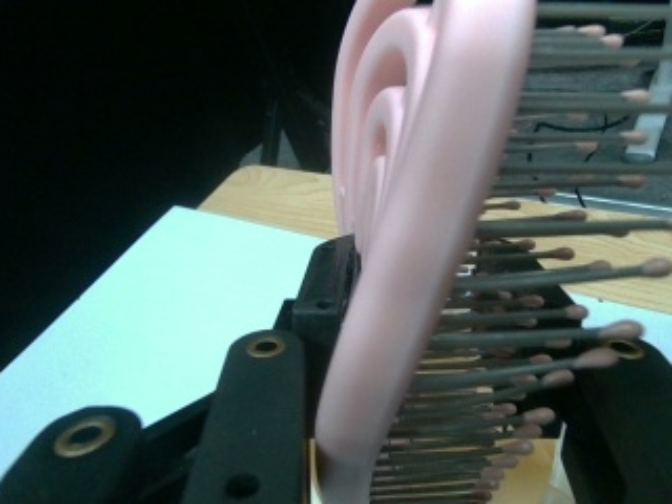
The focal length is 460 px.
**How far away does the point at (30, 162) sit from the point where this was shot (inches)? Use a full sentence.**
The point at (30, 162) has a depth from the camera of 36.6 inches.

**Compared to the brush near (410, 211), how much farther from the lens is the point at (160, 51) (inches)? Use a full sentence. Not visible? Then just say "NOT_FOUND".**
The extra depth of the point at (160, 51) over the brush near (410, 211) is 41.9 inches.

